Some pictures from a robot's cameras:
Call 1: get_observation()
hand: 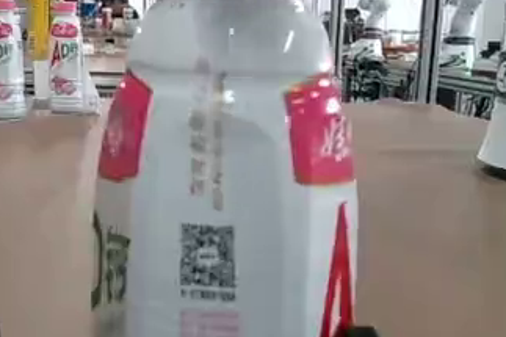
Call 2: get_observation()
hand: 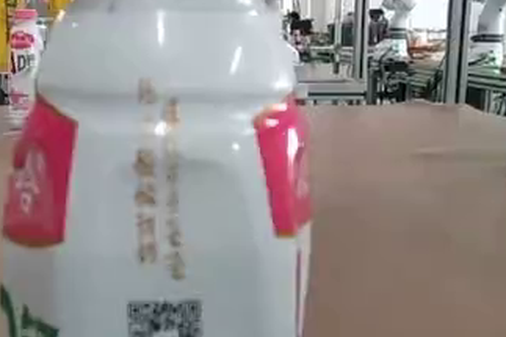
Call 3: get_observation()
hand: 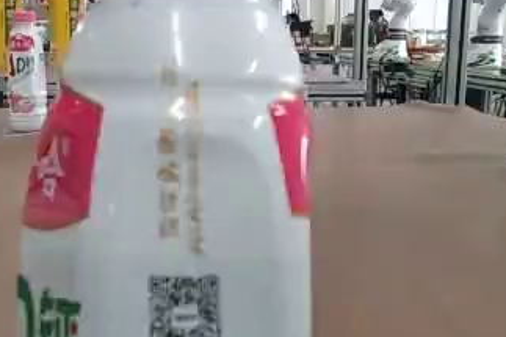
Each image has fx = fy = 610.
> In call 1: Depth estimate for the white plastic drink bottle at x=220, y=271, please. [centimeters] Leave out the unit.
11.8
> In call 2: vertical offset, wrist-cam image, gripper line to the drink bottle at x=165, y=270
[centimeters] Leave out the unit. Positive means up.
3.7
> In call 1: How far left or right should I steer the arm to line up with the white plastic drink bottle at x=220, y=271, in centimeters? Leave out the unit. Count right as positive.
1.1
